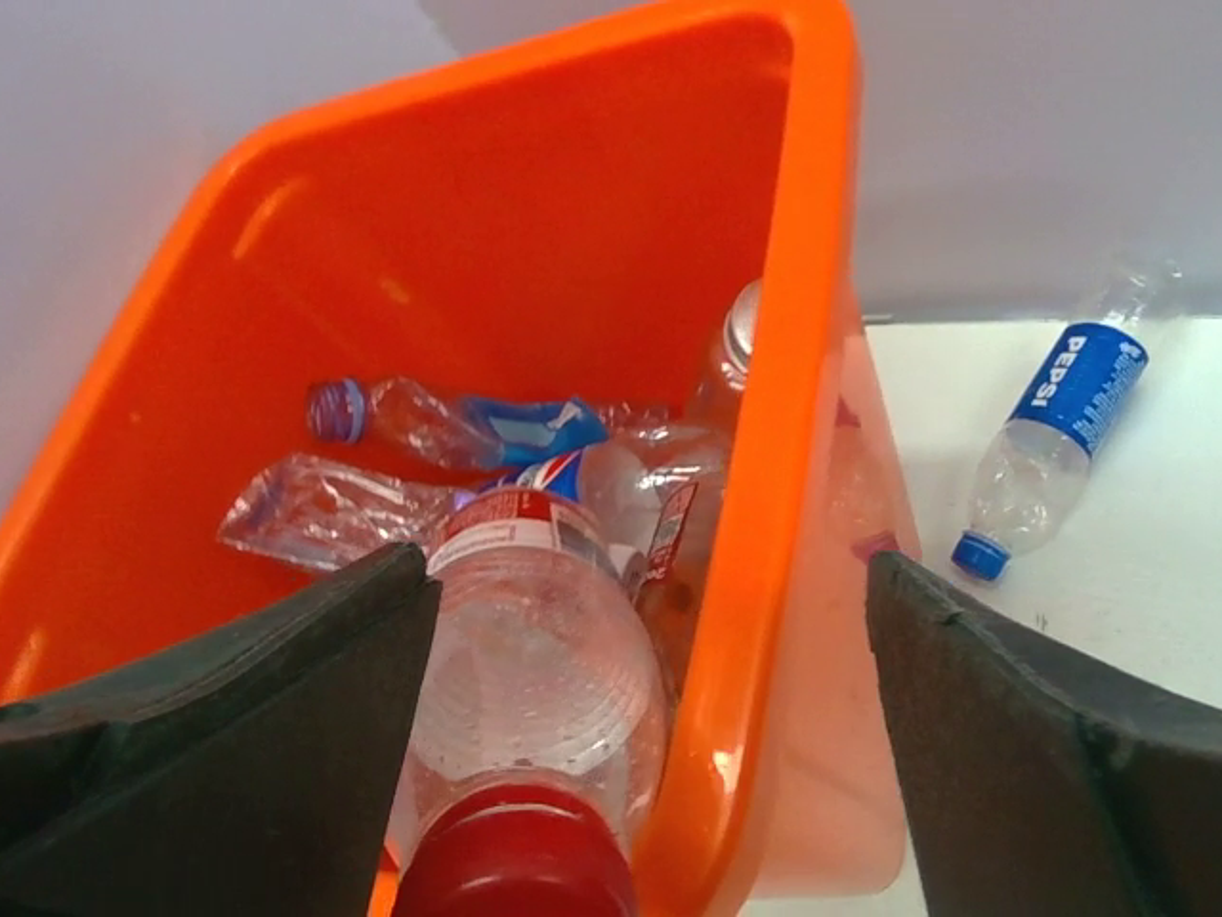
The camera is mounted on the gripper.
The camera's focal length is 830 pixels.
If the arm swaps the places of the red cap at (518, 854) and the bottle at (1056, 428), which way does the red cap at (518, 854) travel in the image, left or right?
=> right
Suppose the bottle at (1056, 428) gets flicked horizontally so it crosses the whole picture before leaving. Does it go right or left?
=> left
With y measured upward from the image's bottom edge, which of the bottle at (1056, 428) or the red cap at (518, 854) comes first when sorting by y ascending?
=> the red cap
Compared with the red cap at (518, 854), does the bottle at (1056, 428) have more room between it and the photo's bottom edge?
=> yes
